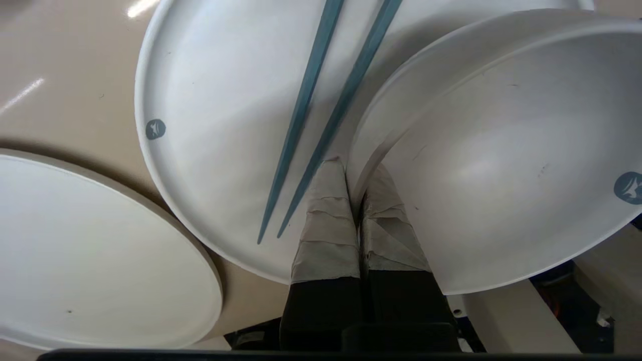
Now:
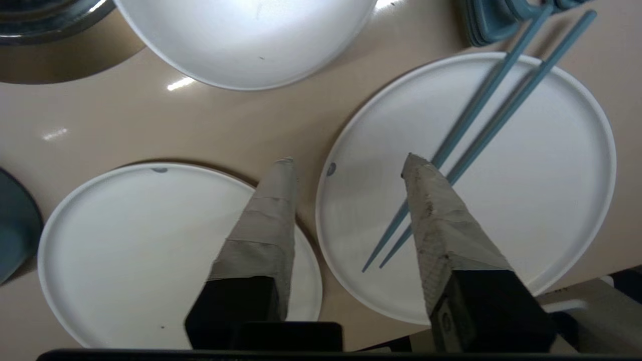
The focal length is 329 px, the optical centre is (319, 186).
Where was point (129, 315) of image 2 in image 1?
[27, 305]
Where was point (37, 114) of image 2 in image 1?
out of view
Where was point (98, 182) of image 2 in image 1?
out of view
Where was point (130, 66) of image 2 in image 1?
out of view
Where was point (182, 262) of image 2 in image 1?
[50, 253]
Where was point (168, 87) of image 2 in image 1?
out of view
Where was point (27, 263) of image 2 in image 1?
out of view
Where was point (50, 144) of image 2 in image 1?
out of view
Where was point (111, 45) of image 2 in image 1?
out of view
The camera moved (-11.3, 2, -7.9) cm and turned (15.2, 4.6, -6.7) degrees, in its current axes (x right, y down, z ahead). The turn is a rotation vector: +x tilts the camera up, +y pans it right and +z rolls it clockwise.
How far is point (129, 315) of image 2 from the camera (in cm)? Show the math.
In image 1: (27, 305)
Lens distortion: small
Corrected for the turn = (27, 305) rotated by (-15.2, -4.6, 6.7) degrees = (-92, 386)
Shift in x = -92 - 129 = -221 px
Pixels from centre = -92 - 319 = -411 px
Depth = (focal length · move right - pixels from centre · move ahead) / shift = (329 · (-11.3) - (-411) · (-7.9)) / (-221) = (-3717.7 - 3246.9) / (-221) = -6964.6 / (-221) = 31.5 cm
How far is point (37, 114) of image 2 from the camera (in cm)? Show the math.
In image 1: out of view, so can't triangulate
Depth ≈ 24.4 cm
